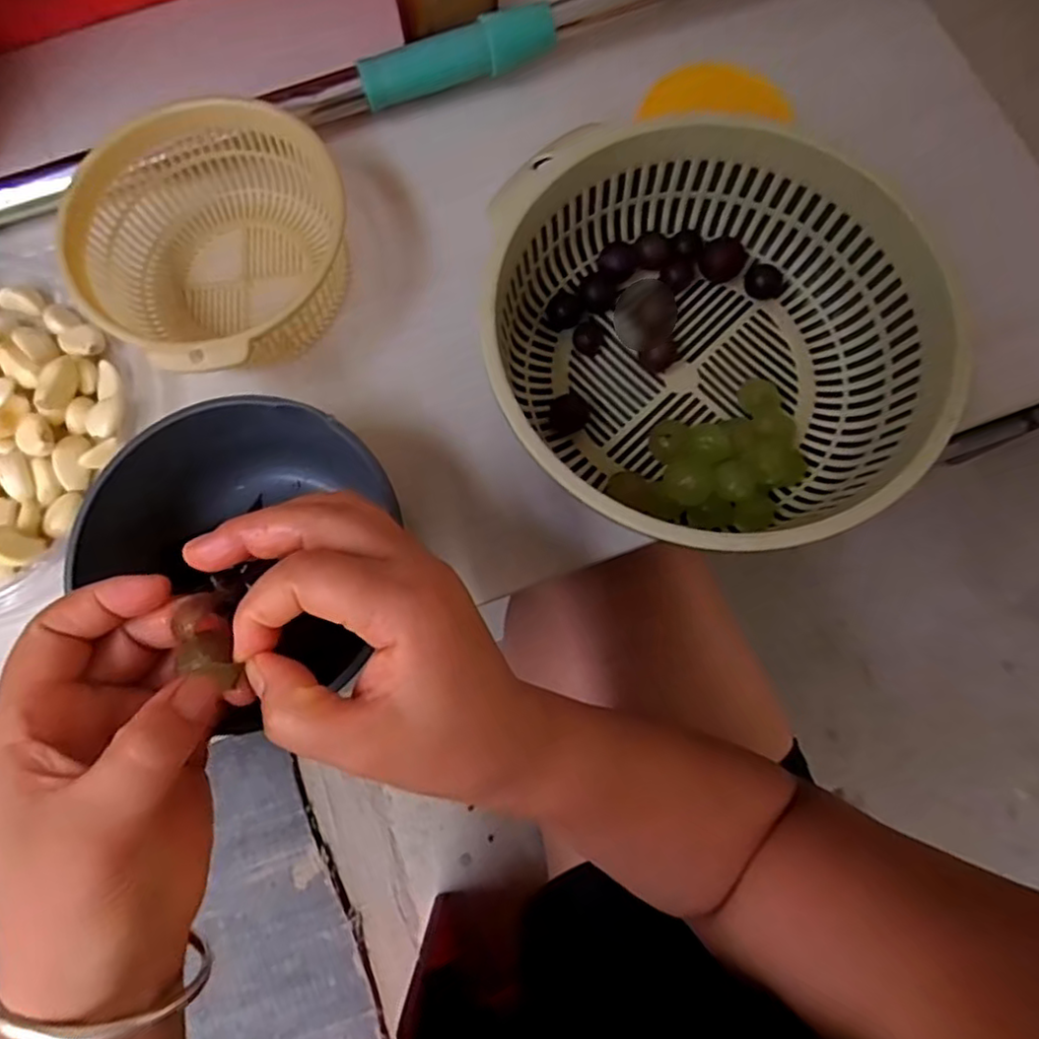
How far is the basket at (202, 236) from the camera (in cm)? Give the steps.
Opposite edges: (56, 234), (345, 234)
Real span ≈ 16.4 cm
Apparent span = 345 - 56 = 289 px
Focal length ≈ 650 px
Depth = focal length × real span / apparent span = 650 × 16.4 / 289 = 36.9 cm
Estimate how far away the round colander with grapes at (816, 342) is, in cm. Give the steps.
Opposite edges: (483, 336), (966, 336)
Real span ≈ 25.8 cm
Apparent span = 966 - 483 = 483 px
Depth = focal length × real span / apparent span = 650 × 25.8 / 483 = 34.7 cm
